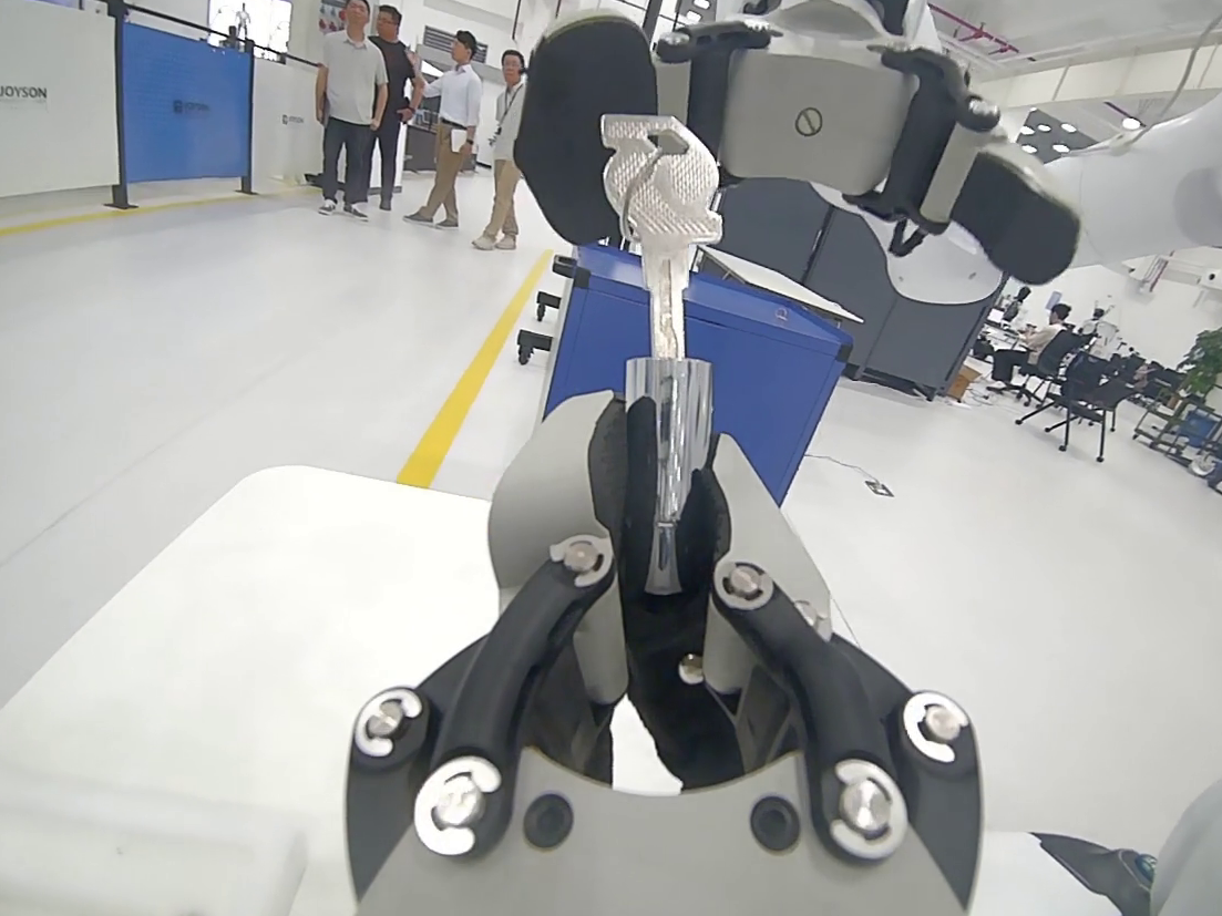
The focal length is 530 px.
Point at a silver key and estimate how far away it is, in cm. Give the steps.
Position in the image: (660, 177)
Opposite edges: (657, 116), (674, 358)
Size in the image = √((674 - 657)² + (358 - 116)²) = 243 px
True size ≈ 5.5 cm
Distance from the camera = focal length · true size / size in the image = 530 · 5.5 / 243 = 12.0 cm
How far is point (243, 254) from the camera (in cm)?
280.6
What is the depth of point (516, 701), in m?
0.071
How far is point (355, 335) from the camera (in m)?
2.341
